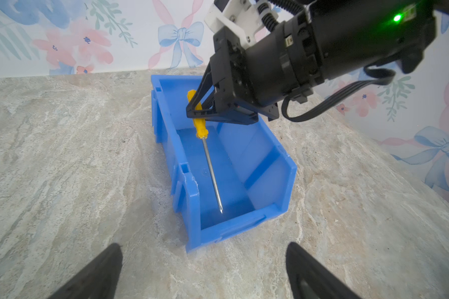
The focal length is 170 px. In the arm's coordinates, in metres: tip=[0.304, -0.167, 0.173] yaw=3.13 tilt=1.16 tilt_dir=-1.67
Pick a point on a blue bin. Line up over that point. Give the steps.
Blue bin: at (261, 156)
Where the gripper would land: (178, 281)
Gap right in the picture ≈ 0.110 m
Gap up in the picture ≈ 0.145 m
Picture right, in the arm's axes = (cos(yaw), sin(yaw)) = (cos(3.13), sin(3.13)) = (-1.000, 0.012)
Picture up, in the arm's axes = (-sin(yaw), cos(yaw)) = (-0.012, -1.000)
Move = gap right · picture right + gap up · picture up = 0.110 · (-1.000, 0.012) + 0.145 · (-0.012, -1.000) = (-0.112, -0.144) m
New position = tip + move = (0.304, -0.167) + (-0.112, -0.144) = (0.192, -0.311) m
Length of the move = √((-0.112)² + (-0.144)²) = 0.182 m
Lined up to begin with (within 0.02 m)? 0.182 ≥ 0.02, so no
